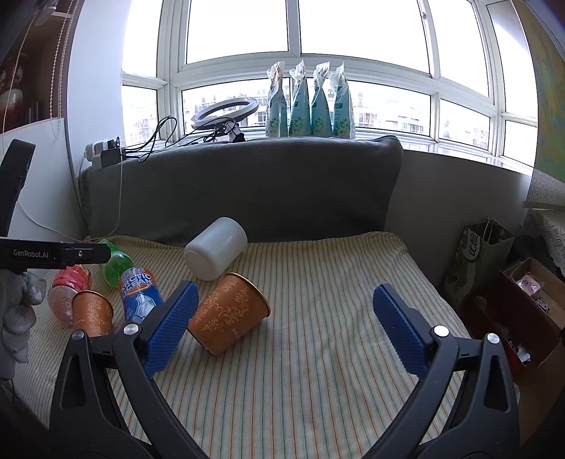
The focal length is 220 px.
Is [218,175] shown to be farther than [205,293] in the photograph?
Yes

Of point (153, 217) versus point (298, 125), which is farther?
point (298, 125)

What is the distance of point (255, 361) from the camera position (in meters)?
0.20

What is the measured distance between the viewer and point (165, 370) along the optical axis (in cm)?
17.7

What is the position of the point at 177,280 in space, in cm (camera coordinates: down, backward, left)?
(9.6, -33.0, 18.0)

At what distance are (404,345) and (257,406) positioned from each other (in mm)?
166

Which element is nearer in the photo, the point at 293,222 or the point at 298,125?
the point at 293,222

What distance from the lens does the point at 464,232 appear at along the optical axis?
0.46m

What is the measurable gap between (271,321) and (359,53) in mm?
1353

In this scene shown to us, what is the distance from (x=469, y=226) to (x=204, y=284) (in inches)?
27.15

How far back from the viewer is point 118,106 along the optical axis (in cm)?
56.8

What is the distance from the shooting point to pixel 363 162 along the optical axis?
1.319 feet

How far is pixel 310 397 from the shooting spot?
0.16 meters

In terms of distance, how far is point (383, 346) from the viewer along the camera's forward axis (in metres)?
0.20

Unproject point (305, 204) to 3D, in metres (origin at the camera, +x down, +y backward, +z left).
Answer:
(-0.039, -0.437, -0.043)

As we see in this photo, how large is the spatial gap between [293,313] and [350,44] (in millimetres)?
1343

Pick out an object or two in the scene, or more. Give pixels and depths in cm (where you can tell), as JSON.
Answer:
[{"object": "ring light", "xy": [226, 113]}, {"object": "striped cushion", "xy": [317, 353], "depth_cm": 20.6}]

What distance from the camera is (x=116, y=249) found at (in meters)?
0.30
